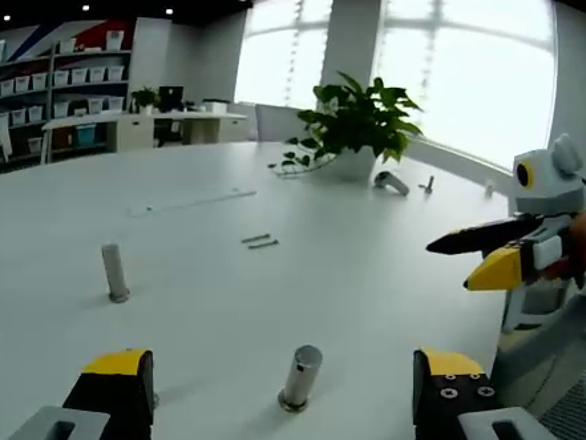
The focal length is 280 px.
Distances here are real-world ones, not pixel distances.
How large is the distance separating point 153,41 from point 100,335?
18.511 feet

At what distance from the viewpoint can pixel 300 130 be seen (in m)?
1.638

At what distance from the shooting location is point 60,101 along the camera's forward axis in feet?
10.254

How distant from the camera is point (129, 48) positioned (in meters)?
3.699

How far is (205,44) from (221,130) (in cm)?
284.0

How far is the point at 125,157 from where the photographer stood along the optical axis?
0.824 meters

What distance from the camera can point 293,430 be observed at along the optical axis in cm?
17.4

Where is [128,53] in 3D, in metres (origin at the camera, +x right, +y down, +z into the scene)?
(-2.807, -2.943, 3.654)

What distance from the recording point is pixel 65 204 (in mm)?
446

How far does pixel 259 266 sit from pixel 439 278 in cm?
29.6

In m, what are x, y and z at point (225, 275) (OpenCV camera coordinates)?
(-0.086, 0.071, 0.346)

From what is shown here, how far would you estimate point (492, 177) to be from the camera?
187.4 cm

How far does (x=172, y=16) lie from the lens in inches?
158.53

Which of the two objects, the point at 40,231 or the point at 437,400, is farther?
the point at 40,231

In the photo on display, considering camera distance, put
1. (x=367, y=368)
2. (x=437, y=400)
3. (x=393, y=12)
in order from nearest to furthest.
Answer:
(x=437, y=400), (x=367, y=368), (x=393, y=12)

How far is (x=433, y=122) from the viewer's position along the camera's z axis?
2.192 meters

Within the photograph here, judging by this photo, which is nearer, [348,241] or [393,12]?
[348,241]

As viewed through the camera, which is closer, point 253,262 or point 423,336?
point 423,336

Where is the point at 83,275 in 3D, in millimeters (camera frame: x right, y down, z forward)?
(-267, 69, 281)

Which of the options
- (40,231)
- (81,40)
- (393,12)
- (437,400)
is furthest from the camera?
(81,40)

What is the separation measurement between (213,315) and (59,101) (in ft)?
16.753

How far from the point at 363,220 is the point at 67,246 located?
57.1 cm

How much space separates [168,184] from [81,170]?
331 mm
